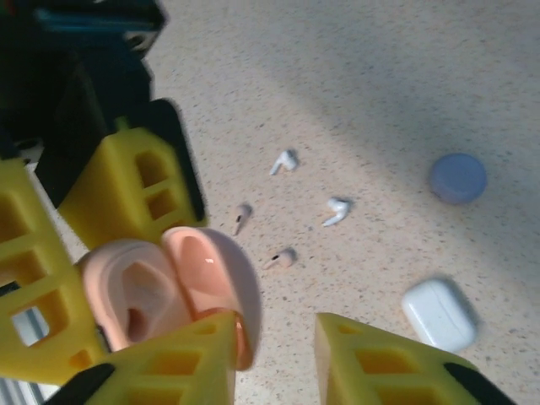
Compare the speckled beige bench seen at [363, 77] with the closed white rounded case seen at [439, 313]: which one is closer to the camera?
closed white rounded case
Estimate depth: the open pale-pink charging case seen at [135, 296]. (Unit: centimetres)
8.5
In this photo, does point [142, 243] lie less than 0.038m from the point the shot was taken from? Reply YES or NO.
NO
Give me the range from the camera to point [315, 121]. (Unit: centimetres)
37.4
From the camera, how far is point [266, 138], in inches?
15.0
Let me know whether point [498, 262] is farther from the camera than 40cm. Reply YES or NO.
NO
